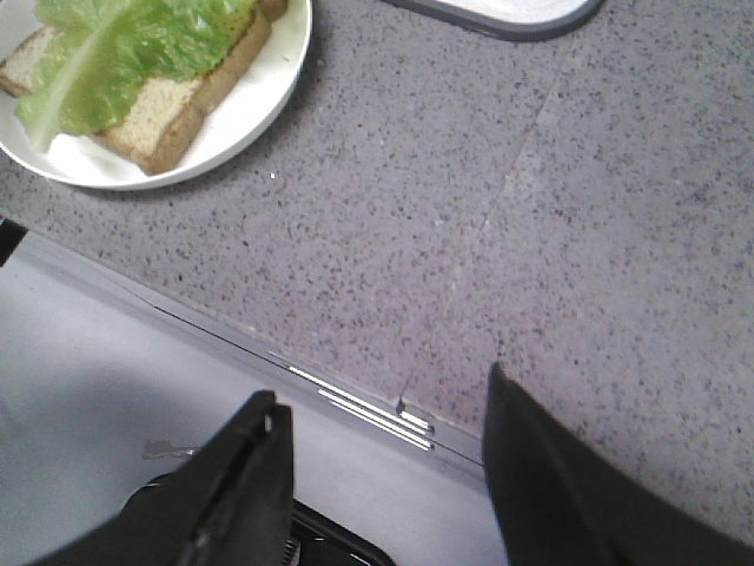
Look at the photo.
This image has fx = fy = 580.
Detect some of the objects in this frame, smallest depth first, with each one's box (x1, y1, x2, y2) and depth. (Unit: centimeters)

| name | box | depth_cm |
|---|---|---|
| green lettuce leaf | [16, 0, 257, 151] | 28.5 |
| bread slice | [0, 0, 287, 175] | 28.8 |
| white plate | [0, 0, 312, 190] | 30.7 |

